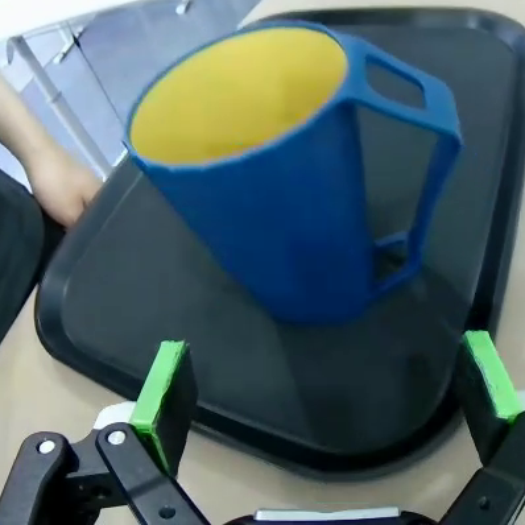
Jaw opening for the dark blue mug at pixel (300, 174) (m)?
0.092 m

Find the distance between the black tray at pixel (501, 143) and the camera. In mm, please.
264 mm

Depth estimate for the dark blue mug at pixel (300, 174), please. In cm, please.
13.4 cm

